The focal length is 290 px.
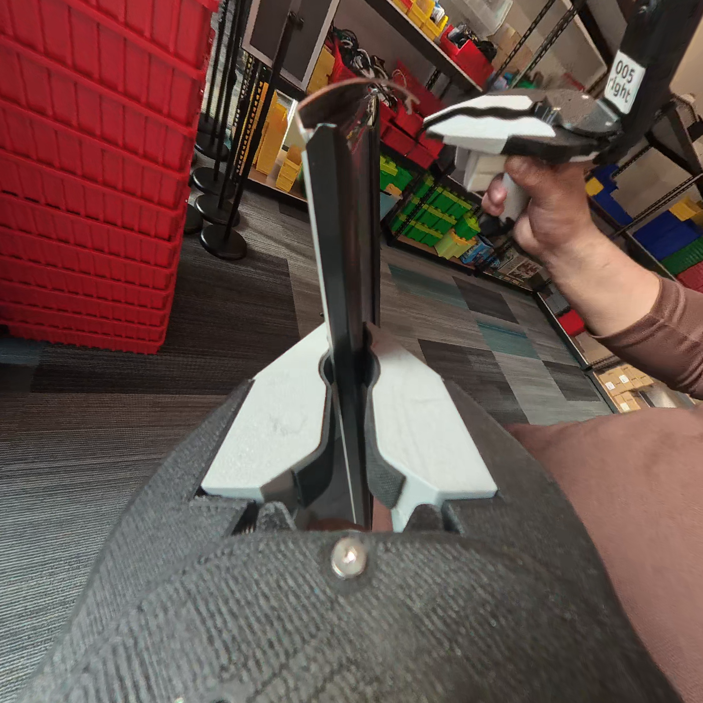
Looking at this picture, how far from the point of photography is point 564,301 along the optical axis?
3.839 meters

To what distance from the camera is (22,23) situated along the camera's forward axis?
0.421 m

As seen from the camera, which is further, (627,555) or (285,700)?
(627,555)

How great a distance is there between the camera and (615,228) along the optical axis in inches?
126.61

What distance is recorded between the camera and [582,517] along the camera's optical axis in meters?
0.225

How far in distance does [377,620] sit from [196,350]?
1.337m

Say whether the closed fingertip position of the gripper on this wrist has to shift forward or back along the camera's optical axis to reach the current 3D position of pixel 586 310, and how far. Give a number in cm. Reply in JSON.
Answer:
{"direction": "forward", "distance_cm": 19.9}

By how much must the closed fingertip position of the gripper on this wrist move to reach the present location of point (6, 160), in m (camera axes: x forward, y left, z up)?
(0.395, 0.640, 0.340)

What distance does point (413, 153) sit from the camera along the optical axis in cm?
195.2

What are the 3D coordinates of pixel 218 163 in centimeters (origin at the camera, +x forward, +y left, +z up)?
(170.5, 76.9, 108.7)

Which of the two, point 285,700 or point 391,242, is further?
point 391,242

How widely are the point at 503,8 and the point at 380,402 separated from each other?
2.667m

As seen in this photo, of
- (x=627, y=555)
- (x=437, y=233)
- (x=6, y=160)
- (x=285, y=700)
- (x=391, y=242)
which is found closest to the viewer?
(x=285, y=700)

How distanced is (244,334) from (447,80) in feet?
7.977

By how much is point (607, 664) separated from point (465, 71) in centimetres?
238.3

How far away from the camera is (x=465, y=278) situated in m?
3.203

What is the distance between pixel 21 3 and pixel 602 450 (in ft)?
2.923

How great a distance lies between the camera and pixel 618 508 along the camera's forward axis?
0.708 feet

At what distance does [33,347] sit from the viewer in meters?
0.942

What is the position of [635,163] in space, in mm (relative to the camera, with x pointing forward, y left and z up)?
(3326, -3206, 2124)

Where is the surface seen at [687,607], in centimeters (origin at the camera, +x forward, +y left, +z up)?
(16.7, -19.1, -14.5)

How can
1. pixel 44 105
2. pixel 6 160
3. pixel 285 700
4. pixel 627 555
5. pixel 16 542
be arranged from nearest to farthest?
1. pixel 285 700
2. pixel 627 555
3. pixel 44 105
4. pixel 6 160
5. pixel 16 542

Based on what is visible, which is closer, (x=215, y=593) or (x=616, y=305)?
(x=215, y=593)

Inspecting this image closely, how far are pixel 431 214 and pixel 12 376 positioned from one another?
271.7 cm

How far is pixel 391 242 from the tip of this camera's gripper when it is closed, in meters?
2.636

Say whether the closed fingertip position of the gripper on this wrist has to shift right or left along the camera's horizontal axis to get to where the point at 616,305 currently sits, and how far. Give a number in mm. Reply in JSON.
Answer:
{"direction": "right", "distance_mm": 297}

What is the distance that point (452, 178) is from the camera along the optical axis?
2209 mm
